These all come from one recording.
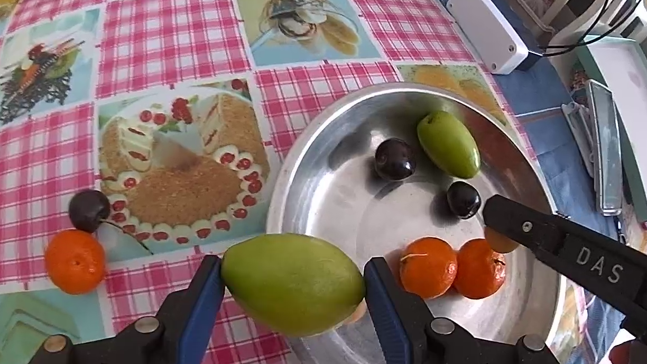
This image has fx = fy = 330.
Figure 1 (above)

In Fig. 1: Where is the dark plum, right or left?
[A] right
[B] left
B
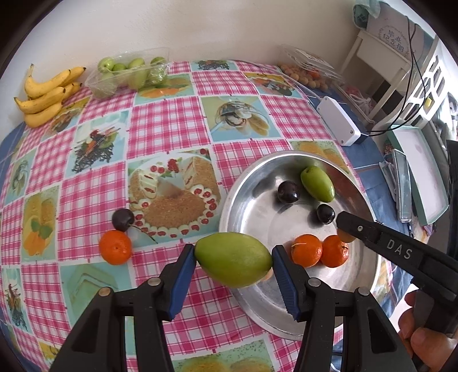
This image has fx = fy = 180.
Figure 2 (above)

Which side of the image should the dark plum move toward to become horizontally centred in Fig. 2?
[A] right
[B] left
A
